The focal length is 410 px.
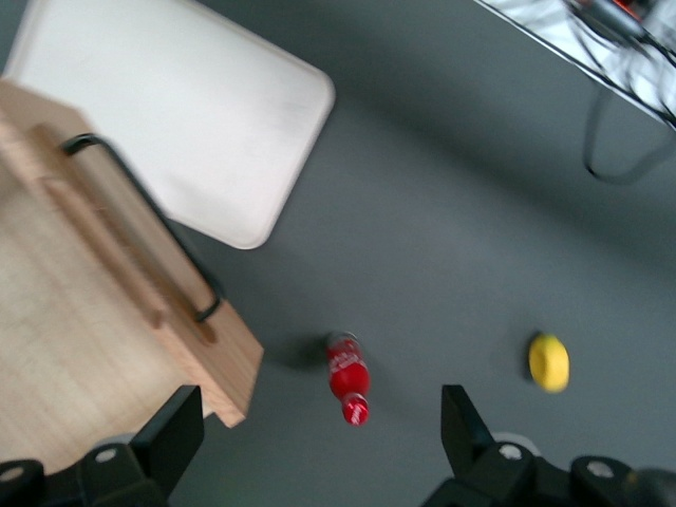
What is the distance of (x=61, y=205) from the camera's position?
25.4 centimetres

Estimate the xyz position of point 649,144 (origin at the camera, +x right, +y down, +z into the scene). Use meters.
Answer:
(0.467, -0.168, 0.615)

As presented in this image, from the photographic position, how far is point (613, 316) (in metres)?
0.66

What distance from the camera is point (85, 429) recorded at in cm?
38.3

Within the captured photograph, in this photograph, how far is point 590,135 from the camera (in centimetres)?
60.4

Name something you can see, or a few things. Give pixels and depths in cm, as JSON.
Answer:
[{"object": "red bottle", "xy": [346, 377], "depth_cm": 49.5}]

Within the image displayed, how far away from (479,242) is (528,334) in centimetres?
17.8

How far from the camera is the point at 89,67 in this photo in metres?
0.53

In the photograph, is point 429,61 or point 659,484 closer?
point 659,484

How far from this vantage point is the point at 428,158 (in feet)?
1.93

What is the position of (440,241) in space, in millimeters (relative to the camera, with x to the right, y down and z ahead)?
(147, -19, 613)

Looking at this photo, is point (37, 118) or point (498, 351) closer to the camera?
point (37, 118)

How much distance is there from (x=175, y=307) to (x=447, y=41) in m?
0.50

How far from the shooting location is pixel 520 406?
67.7cm

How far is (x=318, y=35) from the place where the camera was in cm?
54.5

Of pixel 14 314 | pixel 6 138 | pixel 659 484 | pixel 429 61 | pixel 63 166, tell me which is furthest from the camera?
pixel 429 61

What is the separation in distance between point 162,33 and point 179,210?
23.2cm

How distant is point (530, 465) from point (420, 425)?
627 millimetres
